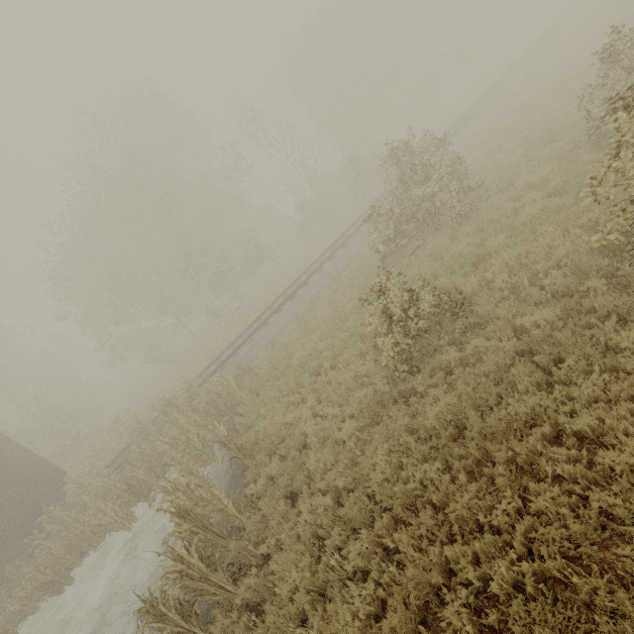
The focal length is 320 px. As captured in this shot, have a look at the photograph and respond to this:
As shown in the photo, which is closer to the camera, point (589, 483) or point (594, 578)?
point (594, 578)

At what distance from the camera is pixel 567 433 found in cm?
444

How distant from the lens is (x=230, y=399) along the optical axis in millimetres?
12203

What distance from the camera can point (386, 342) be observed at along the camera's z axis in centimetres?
709

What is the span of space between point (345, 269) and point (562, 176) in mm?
8979

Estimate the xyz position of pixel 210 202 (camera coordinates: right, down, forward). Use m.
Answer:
(-8.00, -8.60, 23.83)

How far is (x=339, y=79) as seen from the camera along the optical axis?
26.3m

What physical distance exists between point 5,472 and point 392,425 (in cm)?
1748

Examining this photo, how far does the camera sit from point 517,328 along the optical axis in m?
6.27

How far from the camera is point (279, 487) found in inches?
281

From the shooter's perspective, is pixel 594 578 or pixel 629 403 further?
pixel 629 403

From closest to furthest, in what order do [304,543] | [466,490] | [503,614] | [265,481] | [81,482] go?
[503,614] → [466,490] → [304,543] → [265,481] → [81,482]

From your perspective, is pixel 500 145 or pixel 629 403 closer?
pixel 629 403

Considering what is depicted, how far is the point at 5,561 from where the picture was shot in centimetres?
1355

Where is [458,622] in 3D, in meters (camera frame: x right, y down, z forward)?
(1.63, 3.52, 3.65)

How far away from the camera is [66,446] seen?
71.7 ft

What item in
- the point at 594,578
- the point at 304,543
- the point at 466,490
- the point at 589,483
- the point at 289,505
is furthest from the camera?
the point at 289,505

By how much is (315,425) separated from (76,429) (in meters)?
22.4

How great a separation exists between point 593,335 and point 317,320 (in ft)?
29.2

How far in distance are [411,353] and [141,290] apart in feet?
72.5

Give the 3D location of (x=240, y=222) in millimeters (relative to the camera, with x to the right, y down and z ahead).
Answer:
(-6702, -8258, 27672)

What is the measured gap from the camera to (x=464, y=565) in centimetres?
409

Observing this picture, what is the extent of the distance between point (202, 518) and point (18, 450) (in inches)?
568
